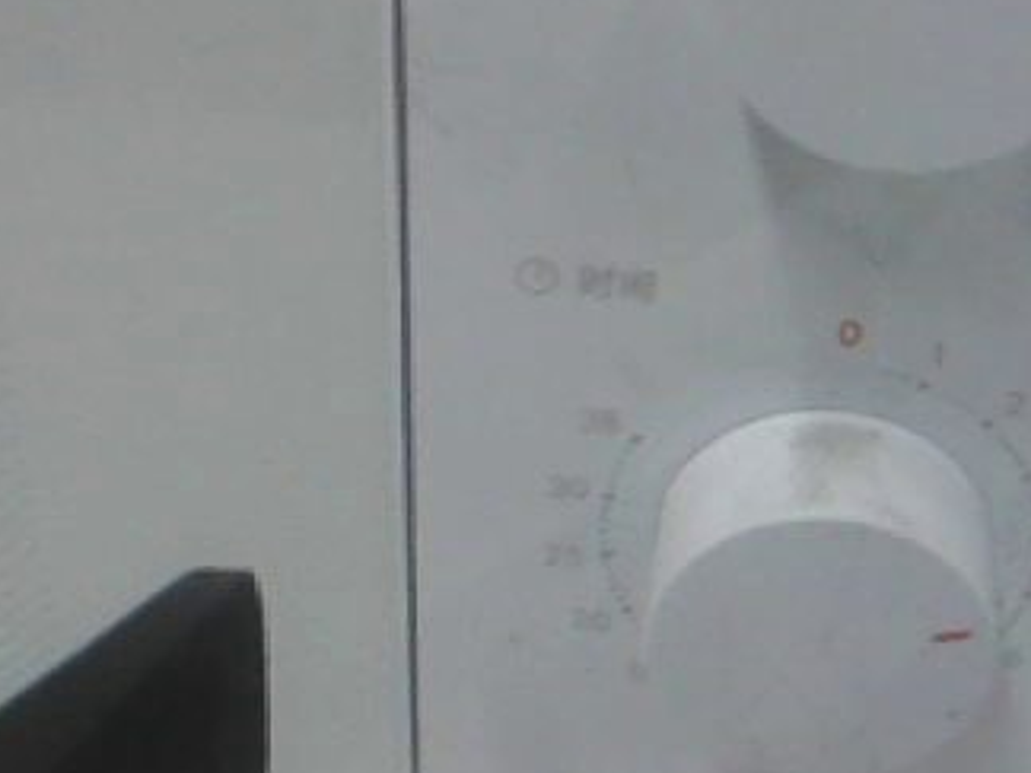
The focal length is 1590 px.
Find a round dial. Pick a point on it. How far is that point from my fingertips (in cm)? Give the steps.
Where the fingertips would meet: pixel (742, 693), depth ≈ 12.0 cm
Round dial: pixel (819, 640), depth ≈ 16.1 cm
Ahead = object depth − fingertip depth = 16.1 − 12.0 = 4.1 cm
Right of the fingertips ≈ 0.8 cm
Down from the fingertips ≈ 0.5 cm
Total distance = √(ahead² + right² + down²) = √(4.1² + 0.8² + 0.5²) = 4.2 cm
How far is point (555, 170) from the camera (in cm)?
15.5
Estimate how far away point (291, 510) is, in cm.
17.8
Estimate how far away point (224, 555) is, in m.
0.18
